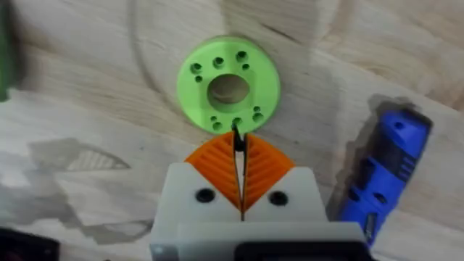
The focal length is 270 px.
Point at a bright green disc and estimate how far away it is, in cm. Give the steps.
Location: (228, 55)
Endpoints: (177, 86), (279, 83)
Size in the image = √((279 - 177)² + (86 - 83)²) = 102 px
Physical size ≈ 8.4 cm
Distance from the camera = focal length × physical size / size in the image = 270 × 8.4 / 102 = 22.2 cm
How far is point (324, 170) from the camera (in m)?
0.299
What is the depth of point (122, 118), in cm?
26.4
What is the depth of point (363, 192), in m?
0.272
